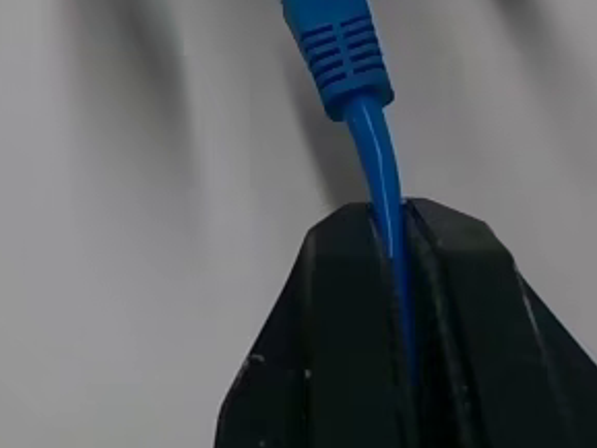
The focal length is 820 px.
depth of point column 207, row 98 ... 17 centimeters
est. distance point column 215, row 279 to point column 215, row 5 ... 7 centimeters
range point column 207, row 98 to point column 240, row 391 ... 11 centimeters
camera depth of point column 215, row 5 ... 18 centimeters
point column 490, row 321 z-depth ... 7 centimeters
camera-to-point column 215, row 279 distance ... 15 centimeters
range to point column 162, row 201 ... 16 centimeters
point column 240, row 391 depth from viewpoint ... 7 centimeters
